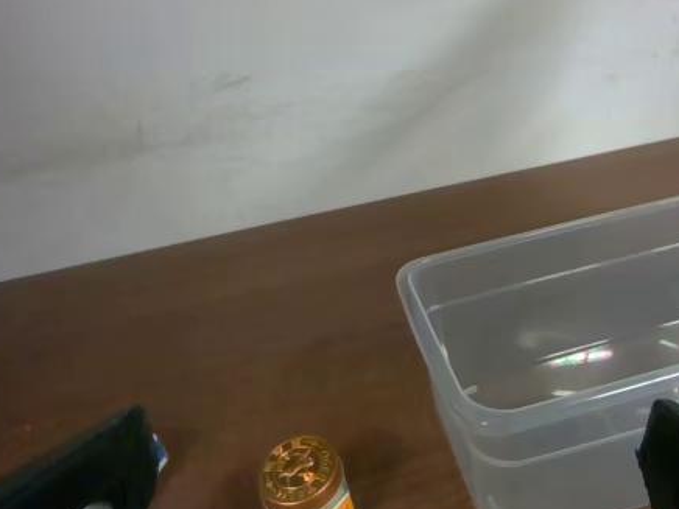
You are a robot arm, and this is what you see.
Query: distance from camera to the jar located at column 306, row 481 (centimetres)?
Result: 23.7 centimetres
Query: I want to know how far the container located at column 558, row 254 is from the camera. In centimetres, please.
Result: 29.8 centimetres
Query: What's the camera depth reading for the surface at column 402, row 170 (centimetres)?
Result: 62.4 centimetres
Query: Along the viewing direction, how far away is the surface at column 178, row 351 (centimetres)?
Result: 44.1 centimetres
